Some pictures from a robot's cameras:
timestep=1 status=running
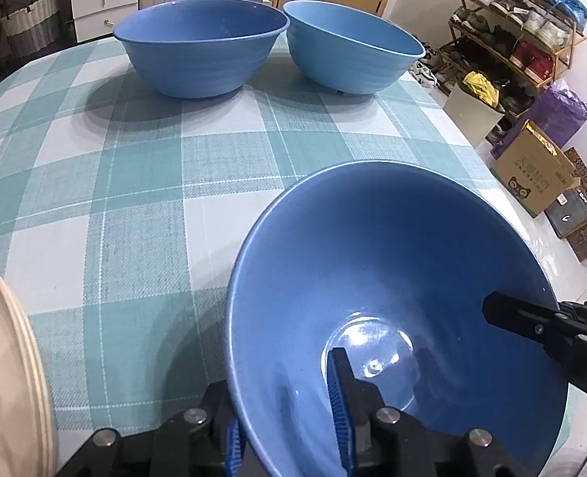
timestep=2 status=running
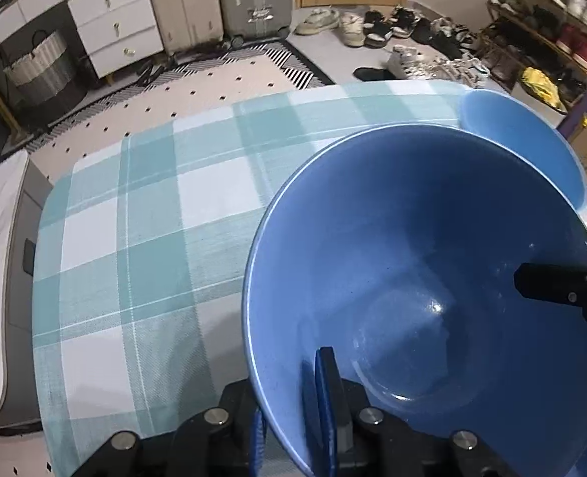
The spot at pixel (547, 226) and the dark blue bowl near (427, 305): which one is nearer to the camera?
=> the spot at pixel (547, 226)
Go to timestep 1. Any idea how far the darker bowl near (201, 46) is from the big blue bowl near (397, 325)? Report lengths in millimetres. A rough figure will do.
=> 235 mm
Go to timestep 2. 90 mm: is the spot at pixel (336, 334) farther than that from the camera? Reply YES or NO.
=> YES
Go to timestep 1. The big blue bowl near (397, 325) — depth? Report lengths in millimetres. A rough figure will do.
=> 173 mm
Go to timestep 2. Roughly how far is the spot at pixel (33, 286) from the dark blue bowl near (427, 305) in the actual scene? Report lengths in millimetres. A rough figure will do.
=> 366 mm
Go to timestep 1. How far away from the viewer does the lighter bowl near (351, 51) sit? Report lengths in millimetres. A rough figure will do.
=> 244 mm
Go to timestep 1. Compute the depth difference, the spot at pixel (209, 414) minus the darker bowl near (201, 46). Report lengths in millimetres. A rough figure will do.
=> -115 mm
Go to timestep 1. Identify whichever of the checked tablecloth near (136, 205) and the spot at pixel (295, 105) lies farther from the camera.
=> the spot at pixel (295, 105)
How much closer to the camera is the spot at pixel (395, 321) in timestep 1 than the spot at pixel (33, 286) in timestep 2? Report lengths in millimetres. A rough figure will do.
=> 67 mm
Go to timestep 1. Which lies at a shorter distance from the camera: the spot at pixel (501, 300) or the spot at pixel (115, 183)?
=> the spot at pixel (501, 300)
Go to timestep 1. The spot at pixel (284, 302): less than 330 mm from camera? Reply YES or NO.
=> YES
